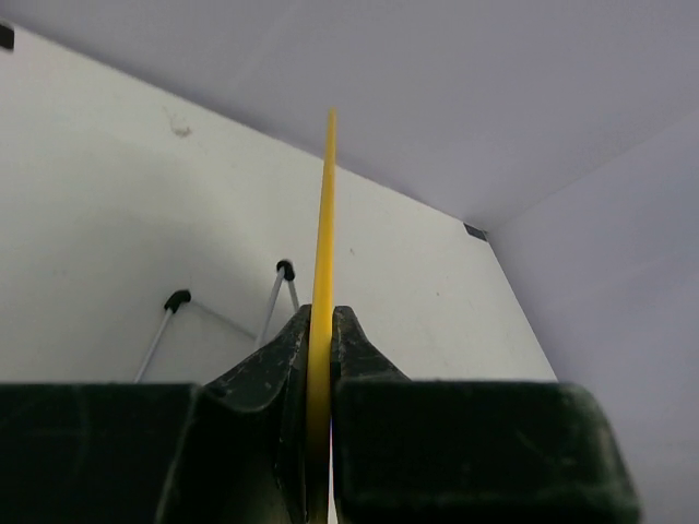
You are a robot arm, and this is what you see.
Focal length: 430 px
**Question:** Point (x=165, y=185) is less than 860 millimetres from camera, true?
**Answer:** Yes

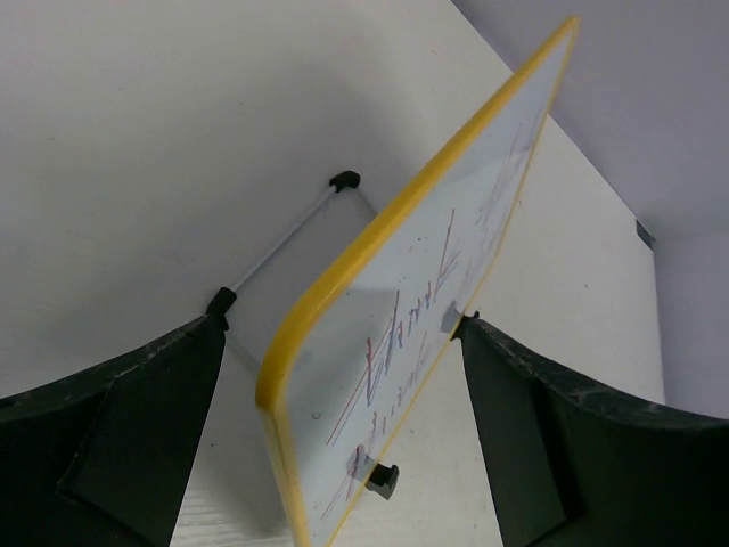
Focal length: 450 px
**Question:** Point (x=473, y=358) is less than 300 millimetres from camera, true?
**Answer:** Yes

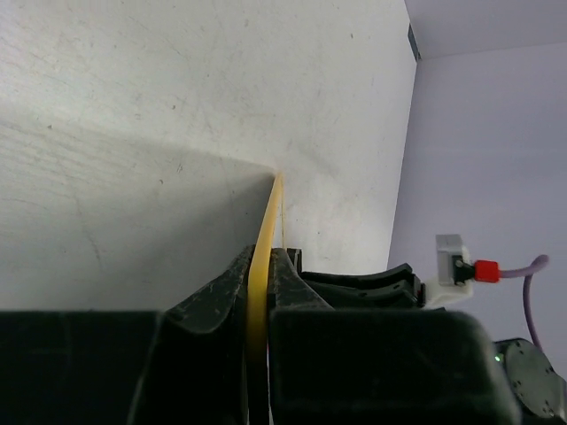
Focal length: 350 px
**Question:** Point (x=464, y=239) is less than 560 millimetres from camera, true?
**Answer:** No

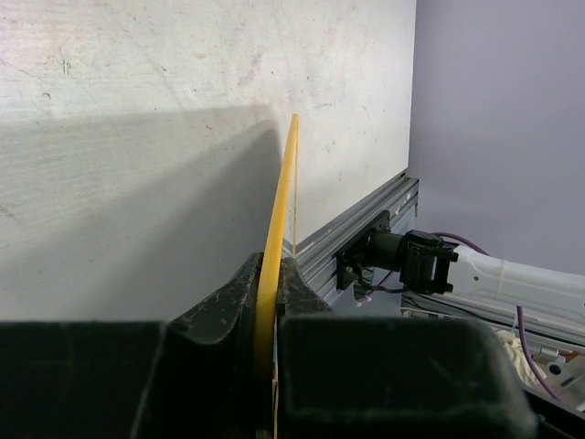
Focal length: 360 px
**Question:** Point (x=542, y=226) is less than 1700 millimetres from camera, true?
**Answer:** Yes

